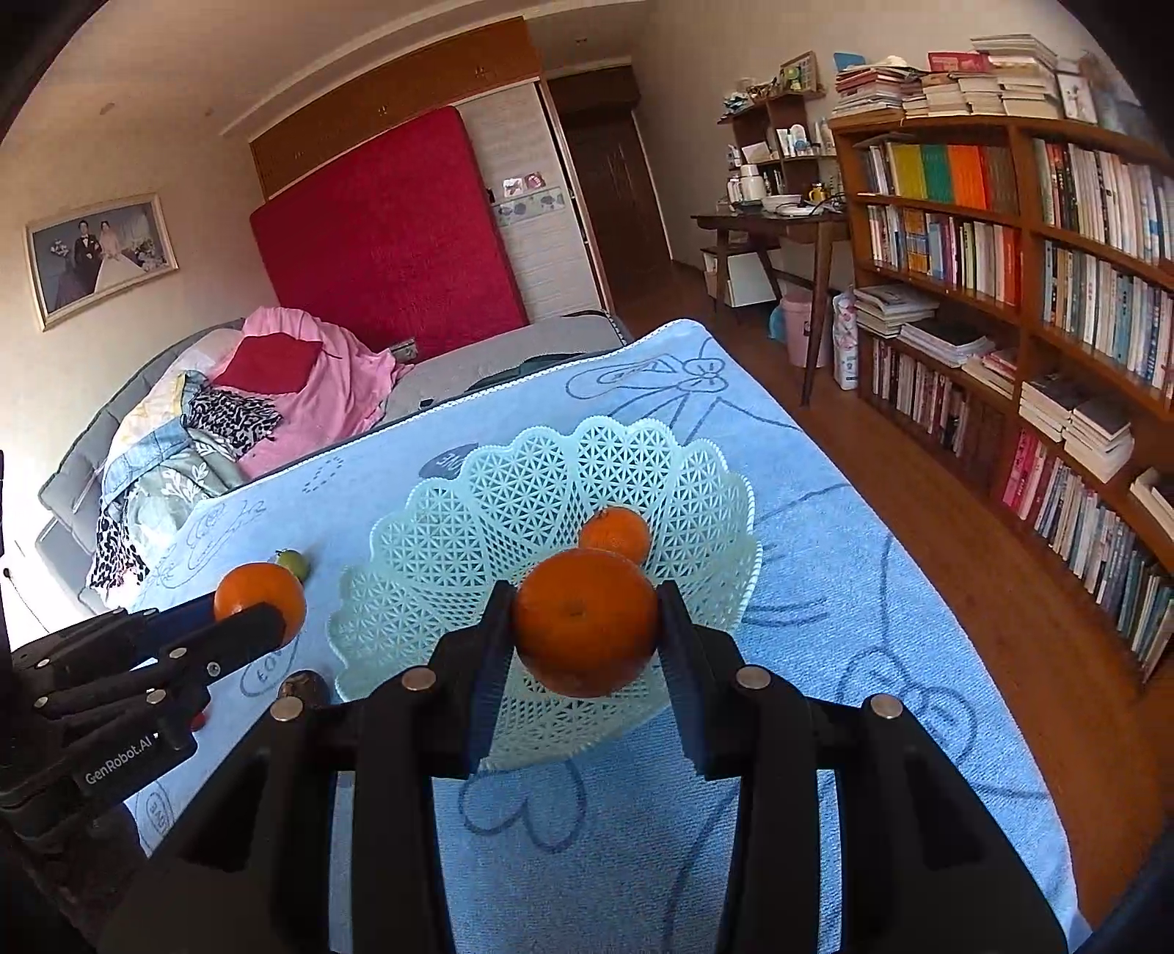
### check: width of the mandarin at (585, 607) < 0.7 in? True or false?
False

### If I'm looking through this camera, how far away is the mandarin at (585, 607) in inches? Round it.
4

